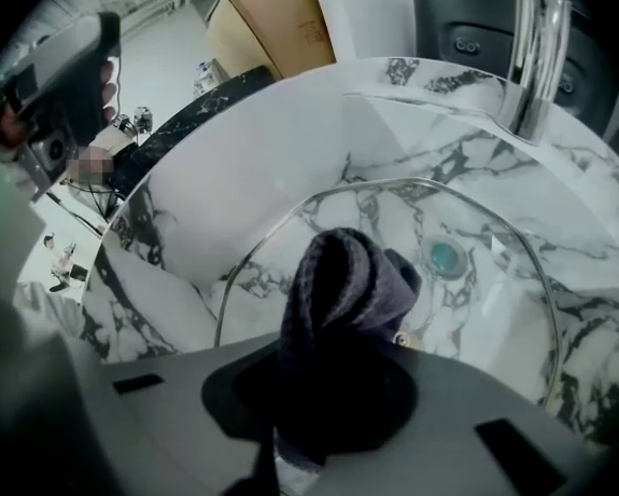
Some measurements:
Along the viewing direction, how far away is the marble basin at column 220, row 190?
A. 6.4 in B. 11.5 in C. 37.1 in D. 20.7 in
A
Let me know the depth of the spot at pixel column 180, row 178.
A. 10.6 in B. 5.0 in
B
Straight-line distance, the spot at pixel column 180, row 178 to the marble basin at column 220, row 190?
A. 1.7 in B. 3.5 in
A
